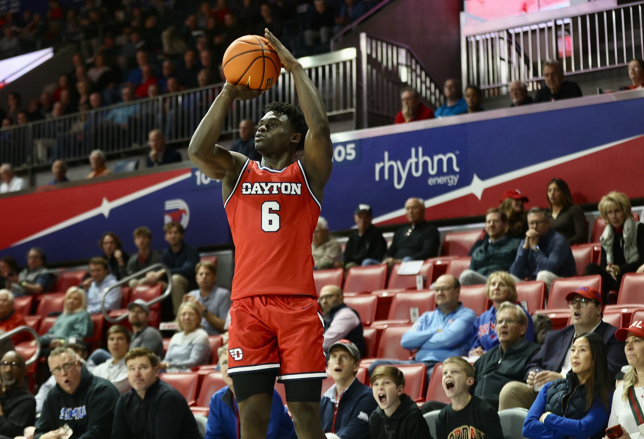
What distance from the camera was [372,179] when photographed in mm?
10016

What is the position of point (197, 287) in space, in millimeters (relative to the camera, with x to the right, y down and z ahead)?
(-1413, 776, 9812)

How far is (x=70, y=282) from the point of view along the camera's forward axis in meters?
11.2

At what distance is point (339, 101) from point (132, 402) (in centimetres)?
586

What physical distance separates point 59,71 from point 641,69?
11187 mm

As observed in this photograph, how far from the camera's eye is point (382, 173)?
9961 mm

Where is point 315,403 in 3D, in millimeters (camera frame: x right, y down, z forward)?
(-26, 754, 3537)

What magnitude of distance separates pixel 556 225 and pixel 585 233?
0.26 meters

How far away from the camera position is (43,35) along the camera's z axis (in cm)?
1727

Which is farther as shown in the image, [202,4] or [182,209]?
[202,4]

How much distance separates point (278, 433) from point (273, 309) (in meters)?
2.01

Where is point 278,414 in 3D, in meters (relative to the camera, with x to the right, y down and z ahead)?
(-0.27, 1.18, 5.24)

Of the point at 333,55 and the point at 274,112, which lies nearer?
the point at 274,112

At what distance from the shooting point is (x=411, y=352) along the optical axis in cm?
702

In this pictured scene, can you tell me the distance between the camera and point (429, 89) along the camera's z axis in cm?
1207

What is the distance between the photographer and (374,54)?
36.3 ft

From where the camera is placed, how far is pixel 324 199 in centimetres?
1040

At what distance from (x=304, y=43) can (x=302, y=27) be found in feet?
1.56

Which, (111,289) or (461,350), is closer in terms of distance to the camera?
(461,350)

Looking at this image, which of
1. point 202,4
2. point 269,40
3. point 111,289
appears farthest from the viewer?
point 202,4

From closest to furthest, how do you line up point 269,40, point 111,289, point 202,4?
point 269,40, point 111,289, point 202,4

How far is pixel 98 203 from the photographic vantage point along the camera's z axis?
11867 millimetres

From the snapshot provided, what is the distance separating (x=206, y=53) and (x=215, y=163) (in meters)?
9.45
